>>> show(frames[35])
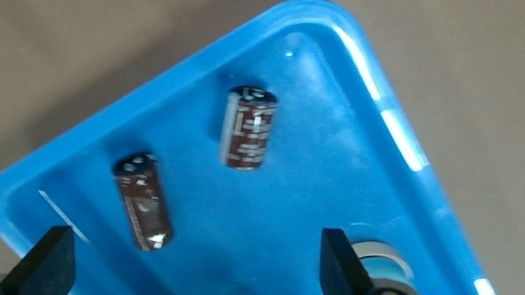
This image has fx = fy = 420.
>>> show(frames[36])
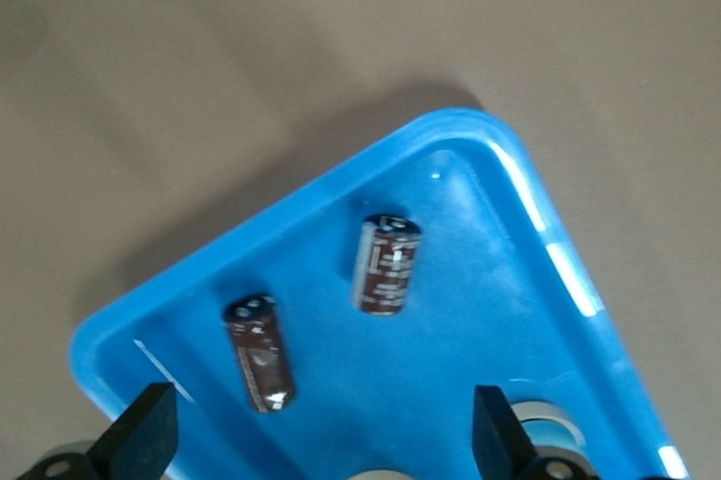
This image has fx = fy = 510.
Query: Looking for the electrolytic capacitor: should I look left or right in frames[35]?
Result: left
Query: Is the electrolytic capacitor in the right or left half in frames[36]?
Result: left
